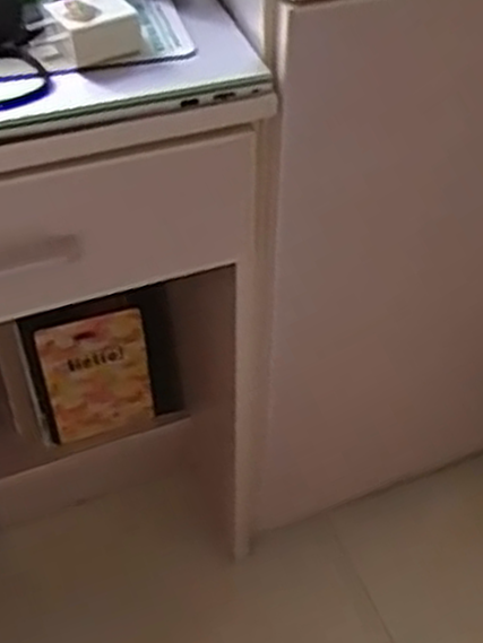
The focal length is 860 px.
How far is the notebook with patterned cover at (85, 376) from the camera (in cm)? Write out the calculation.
Edges: (79, 318), (106, 436)
Real span: about 15.3 cm
Span in pixels = sqrt((106 - 79)^2 + (436 - 318)^2) = 121 px
Distance = focal length * real span / span in pixels = 860 * 15.3 / 121 = 108.7 cm
